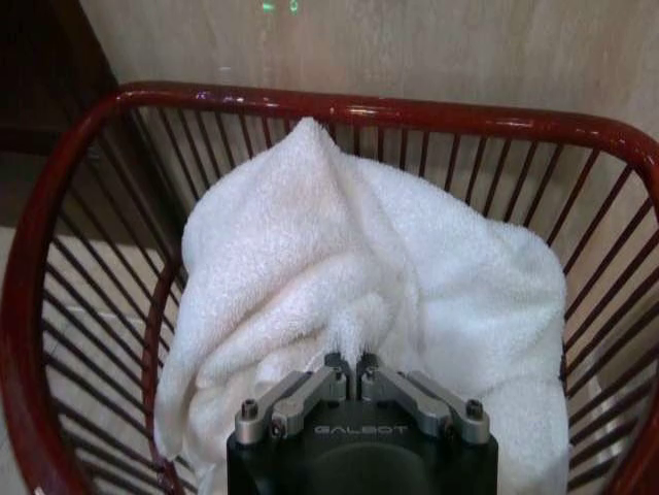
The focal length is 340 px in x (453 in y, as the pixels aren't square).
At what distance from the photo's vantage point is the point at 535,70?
0.231 m

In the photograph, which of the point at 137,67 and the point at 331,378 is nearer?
the point at 331,378

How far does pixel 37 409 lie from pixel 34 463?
0.019m

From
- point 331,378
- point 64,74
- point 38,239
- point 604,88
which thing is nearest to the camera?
point 331,378

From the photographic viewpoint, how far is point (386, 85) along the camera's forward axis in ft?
0.842

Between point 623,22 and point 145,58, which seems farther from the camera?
point 145,58

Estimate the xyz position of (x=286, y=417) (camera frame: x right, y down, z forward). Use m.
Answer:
(-0.018, 0.047, 0.130)

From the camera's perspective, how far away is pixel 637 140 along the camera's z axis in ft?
0.686

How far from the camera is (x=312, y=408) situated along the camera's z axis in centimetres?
14.8

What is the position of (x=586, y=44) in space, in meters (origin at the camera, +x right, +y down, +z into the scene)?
(0.165, -0.103, 0.216)

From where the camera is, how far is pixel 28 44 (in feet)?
0.839

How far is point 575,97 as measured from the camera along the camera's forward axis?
0.236 meters

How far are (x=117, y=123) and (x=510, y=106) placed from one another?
31.6 centimetres

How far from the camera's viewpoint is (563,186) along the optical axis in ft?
0.866

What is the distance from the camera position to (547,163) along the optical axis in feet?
0.841

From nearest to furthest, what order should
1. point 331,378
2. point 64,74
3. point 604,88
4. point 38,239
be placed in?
point 331,378
point 38,239
point 604,88
point 64,74

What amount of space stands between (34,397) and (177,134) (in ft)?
0.650

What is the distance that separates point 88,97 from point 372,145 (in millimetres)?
240

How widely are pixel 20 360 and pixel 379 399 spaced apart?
0.579 ft

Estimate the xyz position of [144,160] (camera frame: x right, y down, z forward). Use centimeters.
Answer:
(-17.8, -6.7, 31.2)

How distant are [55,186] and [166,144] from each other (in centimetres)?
10.3

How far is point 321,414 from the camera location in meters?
0.146

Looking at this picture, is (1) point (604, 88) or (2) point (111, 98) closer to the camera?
(1) point (604, 88)
